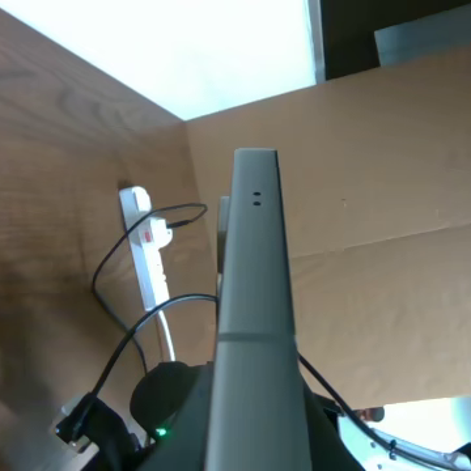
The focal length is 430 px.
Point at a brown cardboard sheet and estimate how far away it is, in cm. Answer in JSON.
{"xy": [424, 315], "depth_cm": 100.1}
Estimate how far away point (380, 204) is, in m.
1.003
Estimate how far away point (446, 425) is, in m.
3.386
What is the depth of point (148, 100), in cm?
91.9
